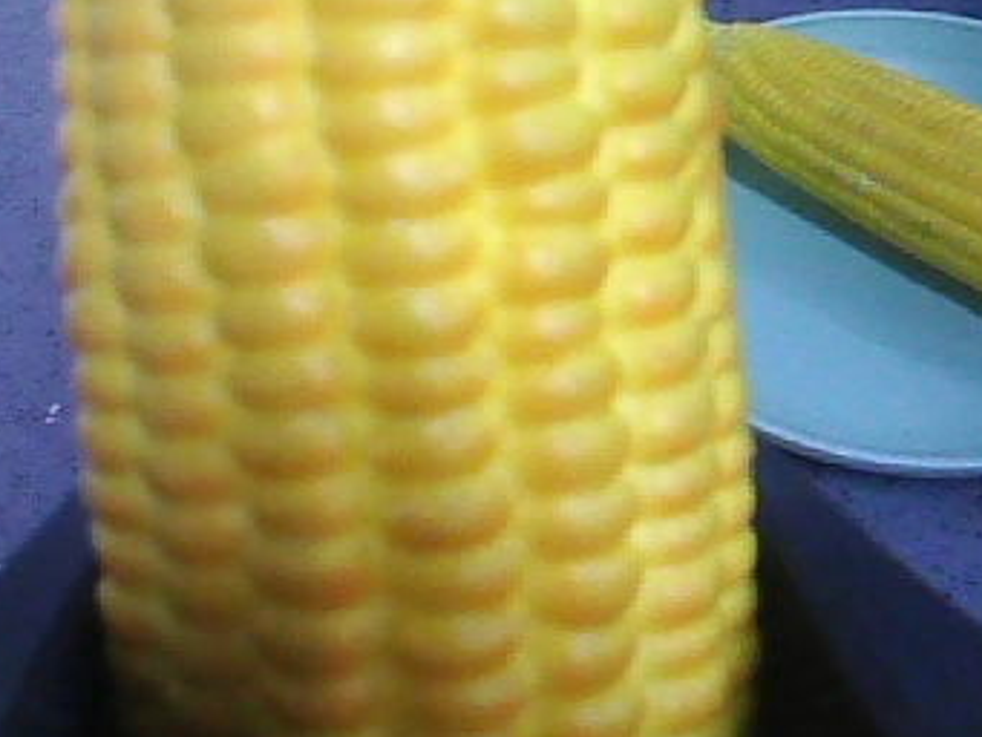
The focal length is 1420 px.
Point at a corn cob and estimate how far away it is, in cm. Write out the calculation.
Location: (398, 292)
Endpoints: (63, 259), (725, 220)
Size in the image = sqrt((725 - 63)^2 + (259 - 220)^2) = 663 px
Physical size ≈ 4.8 cm
Depth = focal length * physical size / size in the image = 1420 * 4.8 / 663 = 10.3 cm
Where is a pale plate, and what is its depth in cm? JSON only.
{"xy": [885, 369], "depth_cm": 41.9}
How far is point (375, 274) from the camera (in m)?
0.094
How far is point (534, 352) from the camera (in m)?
0.096
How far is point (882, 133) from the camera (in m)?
0.439
